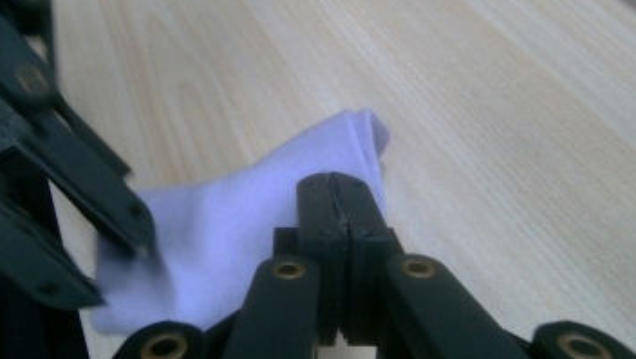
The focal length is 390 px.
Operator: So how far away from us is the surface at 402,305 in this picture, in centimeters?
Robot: Approx. 6.1 centimeters.
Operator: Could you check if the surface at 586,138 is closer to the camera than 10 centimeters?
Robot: No.
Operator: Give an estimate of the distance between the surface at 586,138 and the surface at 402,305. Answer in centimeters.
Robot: Approx. 11.8 centimeters.
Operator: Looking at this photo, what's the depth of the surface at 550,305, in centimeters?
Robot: Approx. 11.9 centimeters.
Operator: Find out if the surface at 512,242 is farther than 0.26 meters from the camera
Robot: No.
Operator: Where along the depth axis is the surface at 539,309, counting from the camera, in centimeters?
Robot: Approx. 11.9 centimeters.
